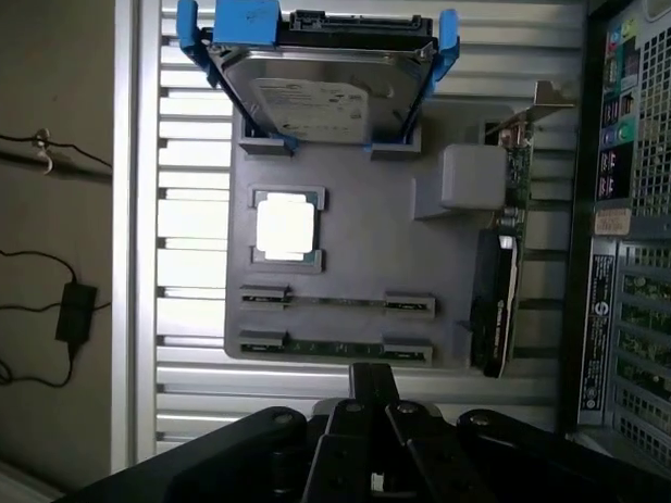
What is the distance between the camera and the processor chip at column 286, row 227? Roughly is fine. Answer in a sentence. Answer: The z-distance from the camera to the processor chip at column 286, row 227 is 0.32 meters.
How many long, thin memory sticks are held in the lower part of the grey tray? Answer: There are two memory sticks.
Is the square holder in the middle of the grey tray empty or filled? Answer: It is filled, with a shiny square chip sitting in it.
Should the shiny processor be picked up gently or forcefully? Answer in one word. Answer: Gently
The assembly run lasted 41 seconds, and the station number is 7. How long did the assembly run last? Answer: The assembly run lasted 41 seconds.
